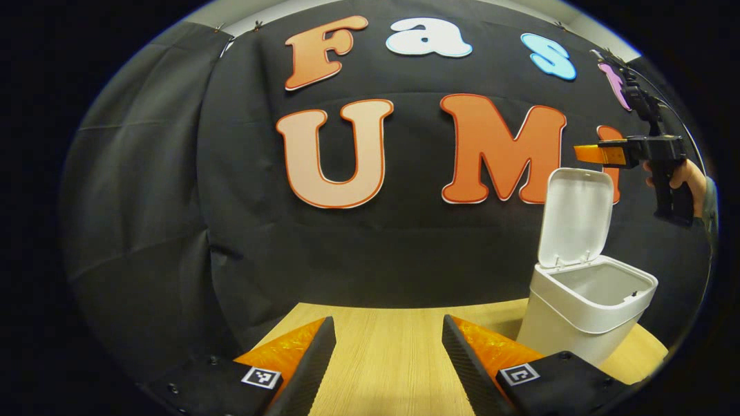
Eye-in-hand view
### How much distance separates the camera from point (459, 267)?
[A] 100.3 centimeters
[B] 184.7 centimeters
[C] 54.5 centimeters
C

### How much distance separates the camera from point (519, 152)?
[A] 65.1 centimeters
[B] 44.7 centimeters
B

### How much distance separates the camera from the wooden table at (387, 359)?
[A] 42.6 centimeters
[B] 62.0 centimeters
A

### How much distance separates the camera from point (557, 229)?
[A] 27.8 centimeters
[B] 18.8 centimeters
A

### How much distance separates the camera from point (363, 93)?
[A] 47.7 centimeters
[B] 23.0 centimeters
A

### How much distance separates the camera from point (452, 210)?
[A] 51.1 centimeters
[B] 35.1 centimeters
A

